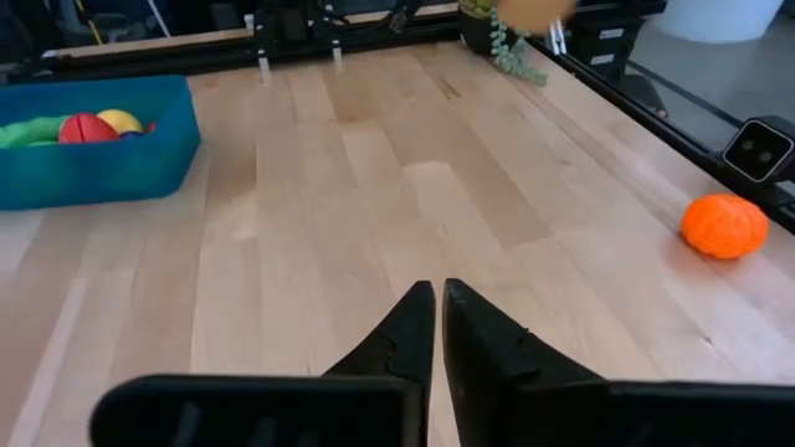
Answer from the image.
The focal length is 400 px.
How big is the gap between the gripper tips and the blue tupperware at x=101, y=168, in millimetres? 360
